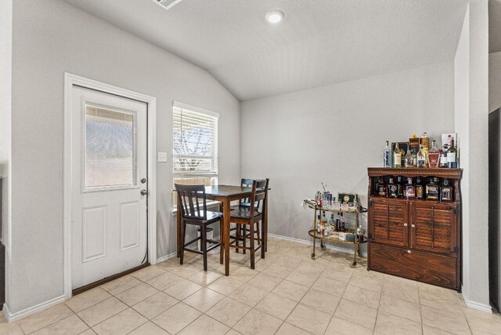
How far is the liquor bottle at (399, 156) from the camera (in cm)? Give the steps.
Edge pixels: (399, 143), (397, 167)
True size ≈ 29.6 cm
Size in the image = √((399 - 397)² + (167 - 143)²) = 24 px
Focal length ≈ 230 px
Distance from the camera = focal length · true size / size in the image = 230 · 29.6 / 24 = 283.7 cm
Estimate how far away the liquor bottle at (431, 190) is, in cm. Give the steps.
Edge pixels: (432, 177), (432, 200)
True size ≈ 24.8 cm
Size in the image = 200 - 177 = 23 px
Distance from the camera = focal length · true size / size in the image = 230 · 24.8 / 23 = 248.0 cm
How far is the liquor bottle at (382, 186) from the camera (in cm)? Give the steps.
Edge pixels: (381, 176), (382, 196)
True size ≈ 23.7 cm
Size in the image = √((382 - 381)² + (196 - 176)²) = 20 px
Distance from the camera = focal length · true size / size in the image = 230 · 23.7 / 20 = 272.6 cm
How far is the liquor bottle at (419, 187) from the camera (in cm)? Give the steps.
Edge pixels: (419, 176), (420, 199)
True size ≈ 25.1 cm
Size in the image = √((420 - 419)² + (199 - 176)²) = 23 px
Distance from the camera = focal length · true size / size in the image = 230 · 25.1 / 23 = 251.0 cm
